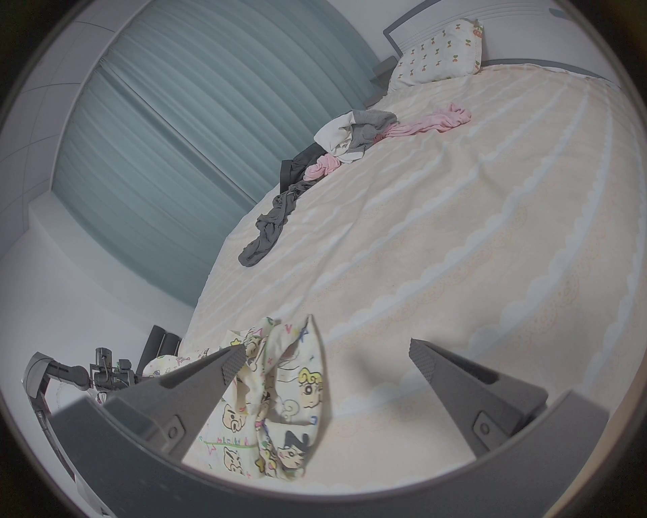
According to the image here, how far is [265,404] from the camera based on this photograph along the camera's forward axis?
6.34 inches

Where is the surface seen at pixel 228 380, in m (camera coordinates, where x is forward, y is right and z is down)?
(0.072, -0.048, 0.061)

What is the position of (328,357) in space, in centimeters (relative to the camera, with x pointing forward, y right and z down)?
(16.8, 0.5, 10.2)

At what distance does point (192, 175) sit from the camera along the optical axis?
3.918ft

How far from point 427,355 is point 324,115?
1.659 m

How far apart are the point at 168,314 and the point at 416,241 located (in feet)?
8.175

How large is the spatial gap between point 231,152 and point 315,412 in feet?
5.359

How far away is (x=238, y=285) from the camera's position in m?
0.477

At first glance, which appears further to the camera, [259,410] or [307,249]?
[307,249]

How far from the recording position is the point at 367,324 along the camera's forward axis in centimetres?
16.4

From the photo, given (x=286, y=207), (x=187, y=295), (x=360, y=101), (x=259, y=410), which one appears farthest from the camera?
(x=187, y=295)

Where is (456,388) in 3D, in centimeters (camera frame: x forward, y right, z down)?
(4.8, 5.3, 5.1)

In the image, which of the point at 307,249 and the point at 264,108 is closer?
the point at 307,249

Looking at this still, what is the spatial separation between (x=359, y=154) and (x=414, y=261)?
0.413 meters

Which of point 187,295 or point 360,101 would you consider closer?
point 360,101

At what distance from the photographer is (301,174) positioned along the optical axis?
565 millimetres

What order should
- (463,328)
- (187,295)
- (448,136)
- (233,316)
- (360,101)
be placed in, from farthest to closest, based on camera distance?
(187,295) → (360,101) → (233,316) → (448,136) → (463,328)

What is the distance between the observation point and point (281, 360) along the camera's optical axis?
0.197 meters

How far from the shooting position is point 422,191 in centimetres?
21.2

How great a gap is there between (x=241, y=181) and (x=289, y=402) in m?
1.577

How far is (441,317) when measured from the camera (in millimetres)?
122

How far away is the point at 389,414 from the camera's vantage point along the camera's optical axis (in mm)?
101

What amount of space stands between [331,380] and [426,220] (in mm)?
202
